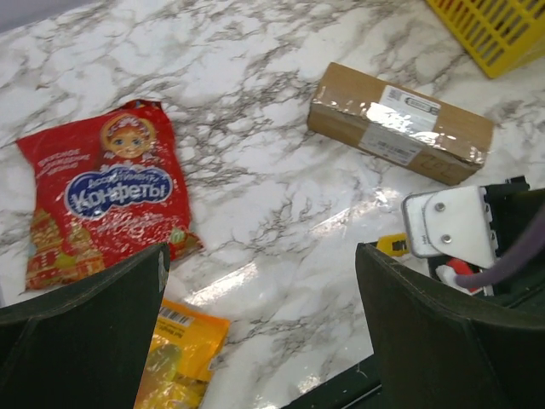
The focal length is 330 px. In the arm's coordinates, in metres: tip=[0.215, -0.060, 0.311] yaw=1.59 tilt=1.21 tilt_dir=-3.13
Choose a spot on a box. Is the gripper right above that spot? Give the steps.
Box: pixel (392, 123)
Spot straight below the gripper: (265, 299)
Offset right in the picture ≈ 0.163 m
Offset up in the picture ≈ 0.213 m
Picture right, in the arm's axes = (cos(yaw), sin(yaw)) = (cos(1.59), sin(1.59)) = (-0.019, 1.000)
Picture up, in the arm's axes = (-sin(yaw), cos(yaw)) = (-1.000, -0.019)
Move = offset right × picture right + offset up × picture up = 0.163 × (-0.019, 1.000) + 0.213 × (-1.000, -0.019) = (-0.216, 0.159) m
Goal = tip + move = (0.215, -0.060) + (-0.216, 0.159) = (-0.001, 0.099) m
Length of the move = √((-0.216)² + 0.159²) = 0.268 m
Lined up (within 0.02 m)? 0.268 ≥ 0.02, so no
